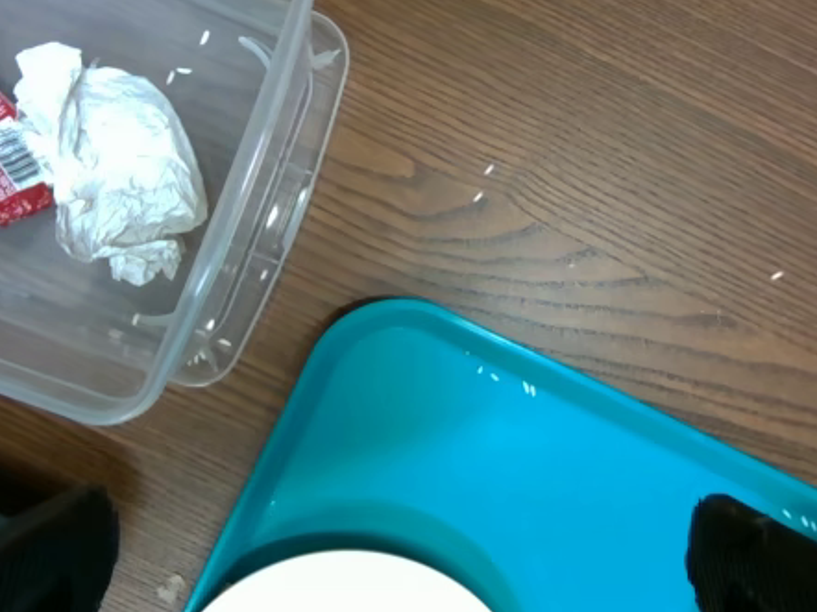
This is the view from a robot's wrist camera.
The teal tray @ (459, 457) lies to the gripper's right.
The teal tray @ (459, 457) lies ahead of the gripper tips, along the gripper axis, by 0.17 metres.
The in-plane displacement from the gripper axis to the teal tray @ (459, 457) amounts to 0.03 metres right and 0.13 metres down.
